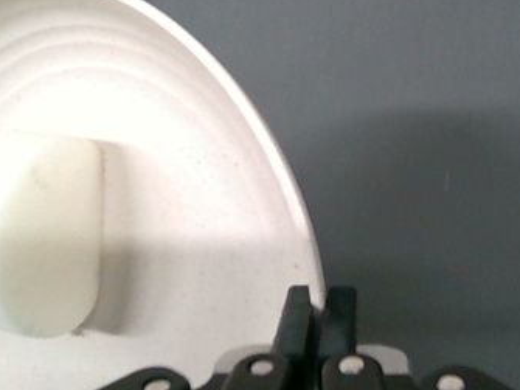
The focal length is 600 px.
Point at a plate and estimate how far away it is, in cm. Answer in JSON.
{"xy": [182, 149], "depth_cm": 17.4}
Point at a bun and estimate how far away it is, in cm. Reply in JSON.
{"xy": [13, 229], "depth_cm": 15.5}
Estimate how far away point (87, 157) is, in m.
0.177
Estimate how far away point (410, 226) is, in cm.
32.0
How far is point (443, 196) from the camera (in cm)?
31.4
